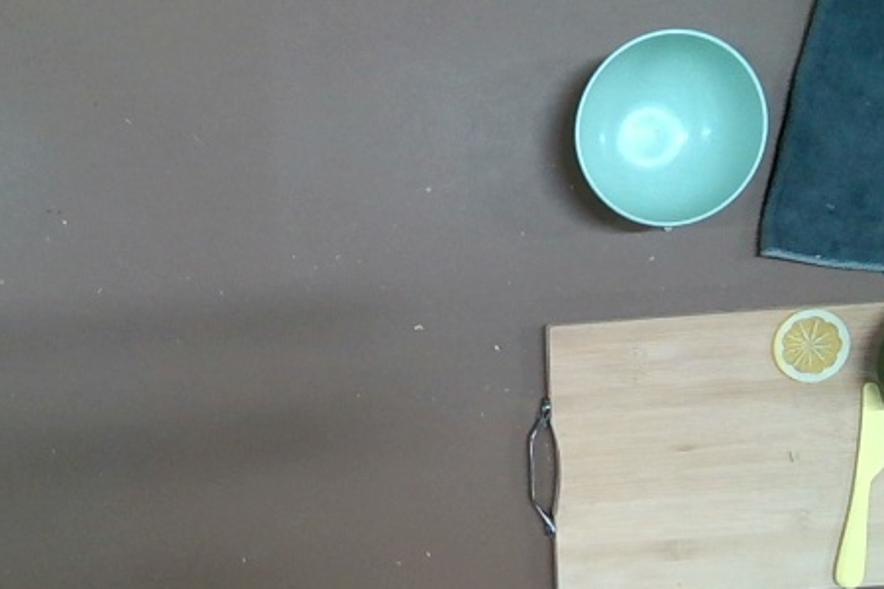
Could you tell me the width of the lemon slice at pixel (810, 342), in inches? approximately 2.3in
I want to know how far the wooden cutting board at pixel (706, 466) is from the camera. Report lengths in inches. approximately 24.0in
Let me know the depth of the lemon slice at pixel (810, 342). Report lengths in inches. approximately 23.1in
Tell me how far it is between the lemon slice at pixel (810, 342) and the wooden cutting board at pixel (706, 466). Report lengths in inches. approximately 4.9in
